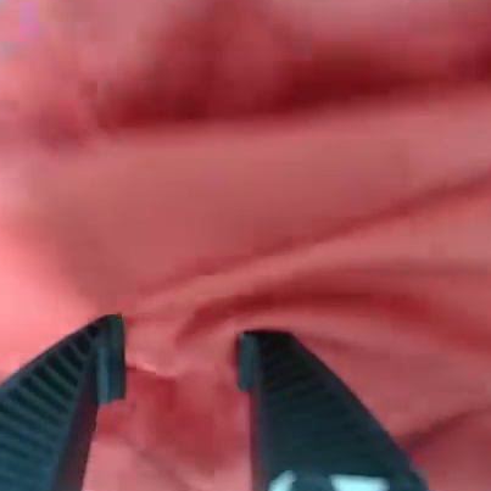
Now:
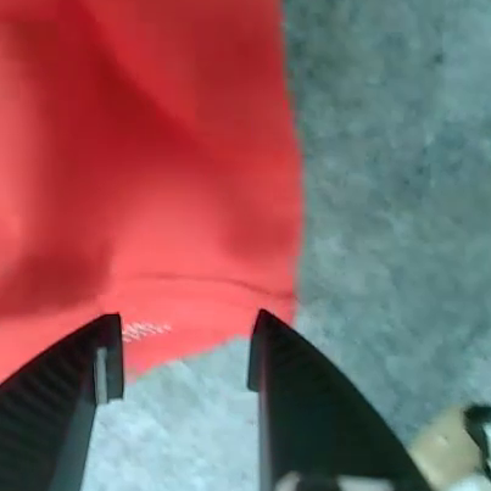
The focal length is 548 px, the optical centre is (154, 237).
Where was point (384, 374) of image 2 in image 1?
out of view
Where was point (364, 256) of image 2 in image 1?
out of view
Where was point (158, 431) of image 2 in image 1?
out of view
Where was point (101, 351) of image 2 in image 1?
on the gripper
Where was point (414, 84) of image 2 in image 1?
out of view
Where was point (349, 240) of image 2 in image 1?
out of view
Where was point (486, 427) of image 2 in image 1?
out of view
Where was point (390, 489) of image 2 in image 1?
on the gripper
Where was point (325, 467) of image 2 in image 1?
on the gripper
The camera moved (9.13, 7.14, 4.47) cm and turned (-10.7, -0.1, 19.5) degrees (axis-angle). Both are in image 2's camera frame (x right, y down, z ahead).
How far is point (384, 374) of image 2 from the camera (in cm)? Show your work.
Same point in image 1: out of view, so can't triangulate
Depth: about 17.4 cm
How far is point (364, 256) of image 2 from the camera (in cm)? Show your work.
Same point in image 1: out of view, so can't triangulate
Depth: about 15.9 cm
